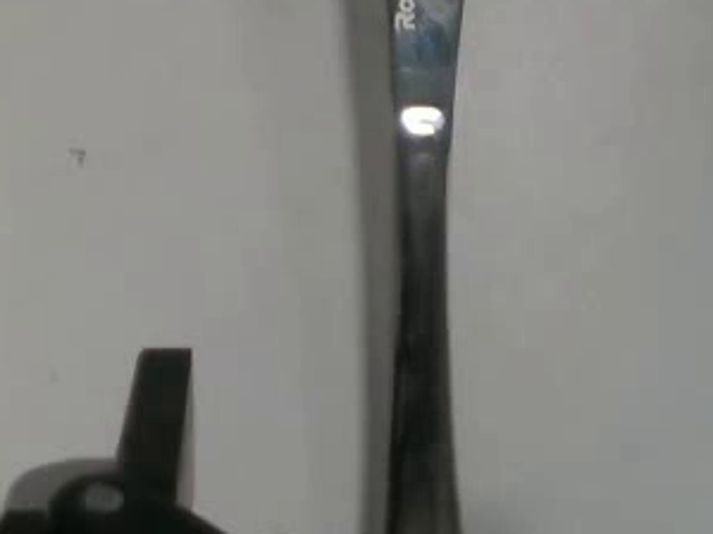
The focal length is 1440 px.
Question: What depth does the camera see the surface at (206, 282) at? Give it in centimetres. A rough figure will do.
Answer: Approx. 28 cm

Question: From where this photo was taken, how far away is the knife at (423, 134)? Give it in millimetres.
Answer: Approx. 289 mm

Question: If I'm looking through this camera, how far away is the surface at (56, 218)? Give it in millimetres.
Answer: Approx. 281 mm

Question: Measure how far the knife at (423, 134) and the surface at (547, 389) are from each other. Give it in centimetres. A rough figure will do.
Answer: Approx. 6 cm

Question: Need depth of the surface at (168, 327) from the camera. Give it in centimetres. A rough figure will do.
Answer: Approx. 28 cm

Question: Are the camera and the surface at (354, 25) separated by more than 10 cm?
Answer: Yes

